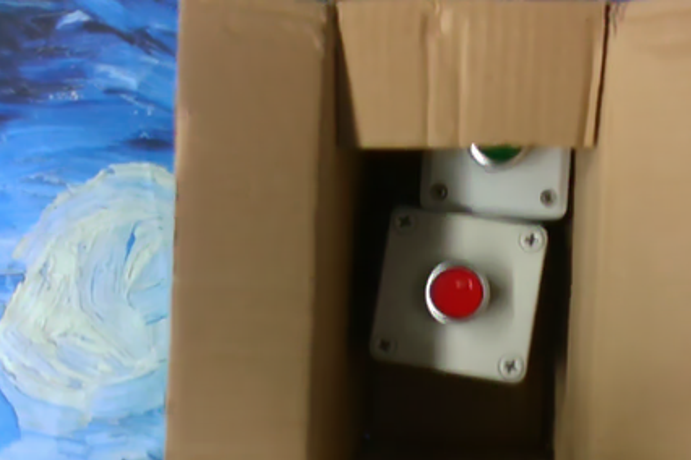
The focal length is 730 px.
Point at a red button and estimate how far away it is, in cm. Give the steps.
Position in the image: (454, 289)
Edges: (429, 292), (485, 292)
Span in the image = 485 − 429 = 56 px
Physical span ≈ 2.5 cm
Depth = focal length × physical span / span in the image = 730 × 2.5 / 56 = 32.6 cm
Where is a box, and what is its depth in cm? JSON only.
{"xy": [320, 83], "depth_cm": 28.0}
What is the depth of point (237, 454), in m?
0.278
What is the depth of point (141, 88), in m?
0.434
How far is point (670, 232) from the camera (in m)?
0.263
